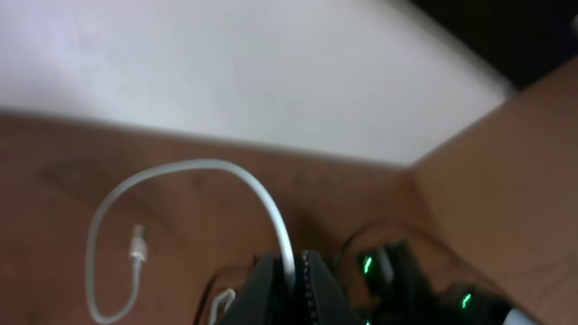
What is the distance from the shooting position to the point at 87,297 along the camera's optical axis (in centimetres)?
35.0

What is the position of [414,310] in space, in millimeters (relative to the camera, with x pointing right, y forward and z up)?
(141, 334, -169)

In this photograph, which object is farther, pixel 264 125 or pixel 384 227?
pixel 384 227

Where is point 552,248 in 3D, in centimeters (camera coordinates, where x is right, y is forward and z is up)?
(66.1, 73.5, -21.7)

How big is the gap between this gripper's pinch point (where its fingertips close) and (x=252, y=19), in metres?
0.383

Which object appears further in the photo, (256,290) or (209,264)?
(209,264)

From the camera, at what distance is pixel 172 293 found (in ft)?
1.328

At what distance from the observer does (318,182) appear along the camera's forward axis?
0.727m

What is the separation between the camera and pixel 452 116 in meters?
0.824

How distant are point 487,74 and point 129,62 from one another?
29.71 inches

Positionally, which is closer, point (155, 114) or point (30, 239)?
point (30, 239)

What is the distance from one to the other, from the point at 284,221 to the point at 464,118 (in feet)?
2.088

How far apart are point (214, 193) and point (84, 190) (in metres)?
0.197

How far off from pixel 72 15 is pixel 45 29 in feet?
0.124

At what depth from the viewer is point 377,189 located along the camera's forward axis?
873 millimetres

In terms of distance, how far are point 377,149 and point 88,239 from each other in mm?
722

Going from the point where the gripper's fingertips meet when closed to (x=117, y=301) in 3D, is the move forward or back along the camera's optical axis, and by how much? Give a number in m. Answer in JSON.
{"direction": "forward", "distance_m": 0.270}

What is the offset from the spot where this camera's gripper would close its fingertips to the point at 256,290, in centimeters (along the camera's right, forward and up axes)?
(-0.7, -2.8, 0.5)

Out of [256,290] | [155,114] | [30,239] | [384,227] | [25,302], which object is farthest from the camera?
[384,227]

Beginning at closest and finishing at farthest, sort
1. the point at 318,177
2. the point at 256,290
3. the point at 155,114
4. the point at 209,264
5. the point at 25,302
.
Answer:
the point at 256,290, the point at 25,302, the point at 209,264, the point at 155,114, the point at 318,177

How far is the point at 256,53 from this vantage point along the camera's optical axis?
450 mm

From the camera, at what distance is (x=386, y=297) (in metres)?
0.365

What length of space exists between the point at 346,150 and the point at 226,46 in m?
0.481

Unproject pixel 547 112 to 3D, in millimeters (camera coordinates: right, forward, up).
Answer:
(667, 754, 131)

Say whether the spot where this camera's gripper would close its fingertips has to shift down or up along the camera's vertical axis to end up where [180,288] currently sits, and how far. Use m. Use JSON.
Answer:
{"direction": "down", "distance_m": 0.145}

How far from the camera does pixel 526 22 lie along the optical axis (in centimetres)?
58.2

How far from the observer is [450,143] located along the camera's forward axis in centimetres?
94.5
